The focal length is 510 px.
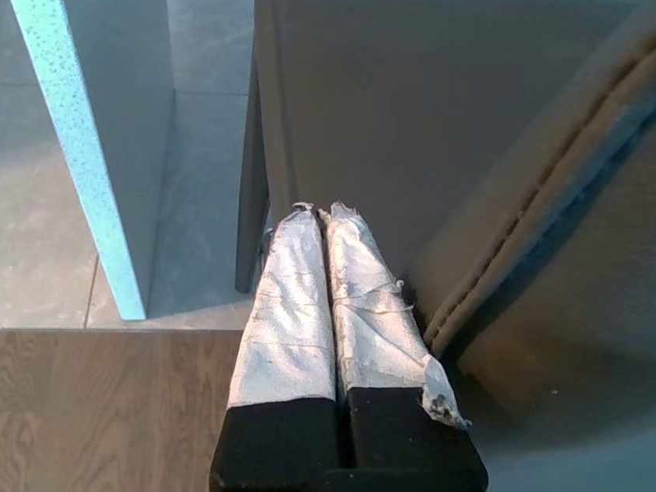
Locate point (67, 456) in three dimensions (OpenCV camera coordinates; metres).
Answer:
(-0.384, 0.311, 0.702)

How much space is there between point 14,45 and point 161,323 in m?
0.88

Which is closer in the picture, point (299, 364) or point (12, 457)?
point (299, 364)

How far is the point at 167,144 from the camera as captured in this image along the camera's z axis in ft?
3.58

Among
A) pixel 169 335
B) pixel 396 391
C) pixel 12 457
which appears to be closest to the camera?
pixel 396 391

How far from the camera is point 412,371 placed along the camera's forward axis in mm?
84

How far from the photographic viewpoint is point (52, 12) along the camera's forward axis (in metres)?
0.38

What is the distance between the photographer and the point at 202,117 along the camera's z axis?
1.16 m

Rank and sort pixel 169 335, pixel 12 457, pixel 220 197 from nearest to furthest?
pixel 12 457 < pixel 169 335 < pixel 220 197

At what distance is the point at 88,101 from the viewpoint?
1.510ft

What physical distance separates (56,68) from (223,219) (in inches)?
22.91

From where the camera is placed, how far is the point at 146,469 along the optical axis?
71.5 centimetres

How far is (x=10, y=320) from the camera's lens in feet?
2.62

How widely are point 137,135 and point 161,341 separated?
1.117 feet

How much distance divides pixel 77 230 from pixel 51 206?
84 mm

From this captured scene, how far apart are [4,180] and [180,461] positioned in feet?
2.19

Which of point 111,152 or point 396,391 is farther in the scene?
point 111,152

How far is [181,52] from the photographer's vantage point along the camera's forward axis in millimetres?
1288

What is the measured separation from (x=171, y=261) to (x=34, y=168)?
372 millimetres

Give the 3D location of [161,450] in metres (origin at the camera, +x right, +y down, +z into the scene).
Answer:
(-0.251, 0.307, 0.733)

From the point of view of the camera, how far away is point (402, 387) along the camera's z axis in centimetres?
8.2

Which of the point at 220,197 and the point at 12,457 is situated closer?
the point at 12,457

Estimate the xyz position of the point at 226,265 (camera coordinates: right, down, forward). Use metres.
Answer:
(-0.190, 0.038, 0.935)
